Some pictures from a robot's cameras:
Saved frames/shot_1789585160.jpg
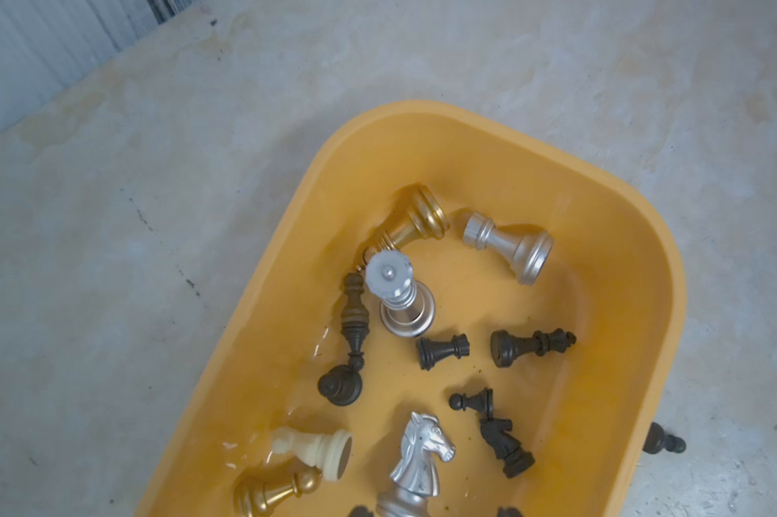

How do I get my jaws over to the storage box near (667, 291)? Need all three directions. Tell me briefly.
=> 0.098m to the right, 0.031m up and 0.067m forward, gripper frame.
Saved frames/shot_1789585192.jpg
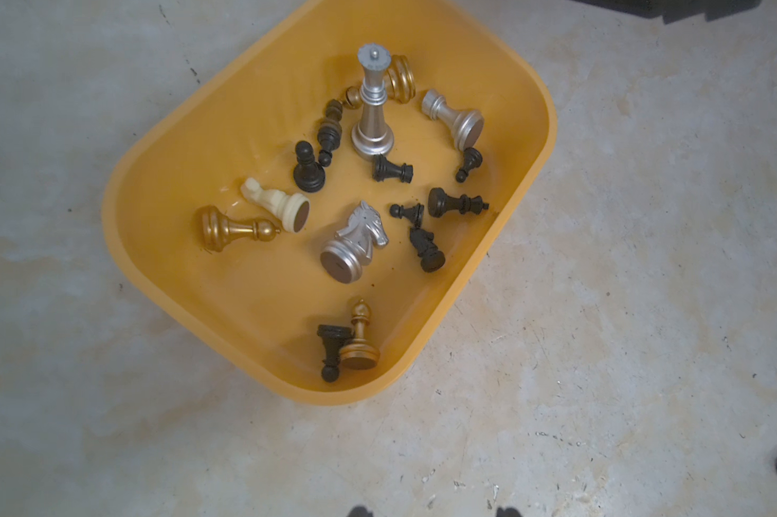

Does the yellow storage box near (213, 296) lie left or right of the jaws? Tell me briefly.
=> From what I can see, left.
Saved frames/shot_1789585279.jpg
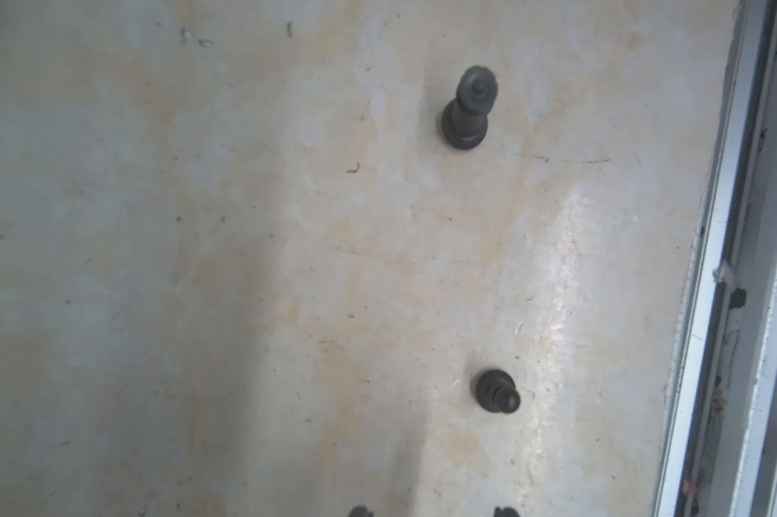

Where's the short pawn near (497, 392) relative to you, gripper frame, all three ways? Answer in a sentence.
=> The fingertips need to go 0.026m to the right, 0.010m up and 0.035m forward.
